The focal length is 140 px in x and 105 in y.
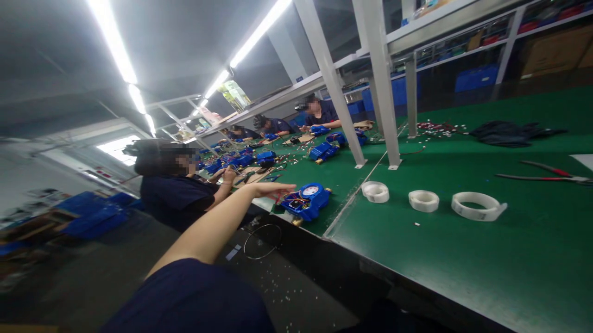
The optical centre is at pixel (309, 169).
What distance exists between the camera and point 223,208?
12.77 inches

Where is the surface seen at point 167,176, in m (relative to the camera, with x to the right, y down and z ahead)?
(-0.759, 0.049, 0.767)

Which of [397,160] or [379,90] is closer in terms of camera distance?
[379,90]

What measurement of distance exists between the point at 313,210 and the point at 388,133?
40.8cm

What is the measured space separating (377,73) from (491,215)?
0.501 m

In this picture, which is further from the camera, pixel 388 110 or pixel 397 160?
pixel 397 160

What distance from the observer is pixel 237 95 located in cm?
81.6

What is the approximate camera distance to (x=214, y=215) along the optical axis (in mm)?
297

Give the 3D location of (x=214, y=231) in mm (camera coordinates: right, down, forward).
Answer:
(-178, 155, 269)

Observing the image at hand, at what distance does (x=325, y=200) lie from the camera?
1.539ft

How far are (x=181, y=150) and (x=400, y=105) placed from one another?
4.329 feet

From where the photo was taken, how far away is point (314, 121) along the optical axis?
1.605 m

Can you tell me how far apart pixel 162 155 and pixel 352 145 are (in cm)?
96.2

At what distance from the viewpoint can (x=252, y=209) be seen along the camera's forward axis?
3.629 feet

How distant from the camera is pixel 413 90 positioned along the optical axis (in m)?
0.597

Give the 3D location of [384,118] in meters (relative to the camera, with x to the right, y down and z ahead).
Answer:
(0.235, -0.210, 0.449)

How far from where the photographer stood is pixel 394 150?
52.1 cm

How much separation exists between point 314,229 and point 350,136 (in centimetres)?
44.9

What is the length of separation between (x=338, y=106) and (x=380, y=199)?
41.8 cm

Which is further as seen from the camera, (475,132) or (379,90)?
(475,132)

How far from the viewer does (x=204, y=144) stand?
2609 millimetres
